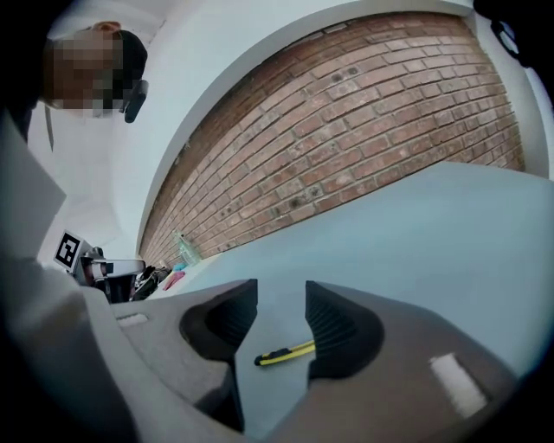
Measured from the camera, the point at [384, 117] is 31.6 centimetres away.
The point at [175, 264] is at a depth of 123.0 centimetres.
Along the camera's viewing axis, the point at [223, 109] is 47.6 centimetres out.
Checking the point at [170, 232] against the point at [241, 146], the one with less depth is the point at [241, 146].
Measured point to point, the point at [241, 146] and the point at [257, 227] are 38.6 centimetres apart.
Checking the point at [308, 247] against the point at [257, 227], the farther from the camera turns out to be the point at [257, 227].
